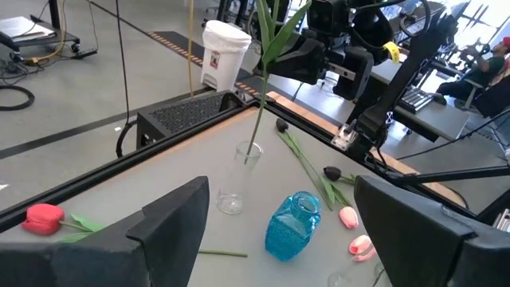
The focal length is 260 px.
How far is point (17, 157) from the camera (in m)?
1.392
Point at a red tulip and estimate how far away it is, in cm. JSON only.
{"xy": [45, 214], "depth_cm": 36.2}
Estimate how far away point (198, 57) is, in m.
3.235
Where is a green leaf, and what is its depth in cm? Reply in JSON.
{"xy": [80, 219], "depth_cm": 38.5}
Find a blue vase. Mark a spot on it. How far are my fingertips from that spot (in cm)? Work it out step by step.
Where the fingertips would meet: at (281, 191), depth ~ 11.0 cm
Blue vase: at (295, 222), depth ~ 38.9 cm
Ahead = object depth - fingertip depth = 38.9 - 11.0 = 27.9 cm
Right of the fingertips ~ 4.7 cm
Down from the fingertips ~ 9.5 cm
Straight-line distance = sqrt(ahead**2 + right**2 + down**2) = sqrt(27.9**2 + 4.7**2 + 9.5**2) = 29.8 cm
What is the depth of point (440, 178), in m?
0.690
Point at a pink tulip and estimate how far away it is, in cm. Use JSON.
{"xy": [347, 212], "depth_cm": 56.3}
